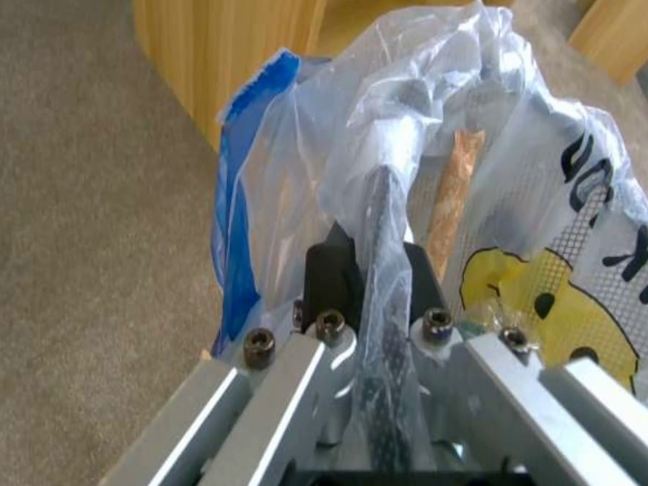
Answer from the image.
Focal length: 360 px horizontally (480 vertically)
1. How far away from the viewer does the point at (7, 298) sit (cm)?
43.0
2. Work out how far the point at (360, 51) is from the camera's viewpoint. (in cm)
13.7
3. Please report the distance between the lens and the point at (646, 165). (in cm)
101.5
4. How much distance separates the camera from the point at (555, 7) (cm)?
131.6
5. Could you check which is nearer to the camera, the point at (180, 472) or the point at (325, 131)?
point at (180, 472)
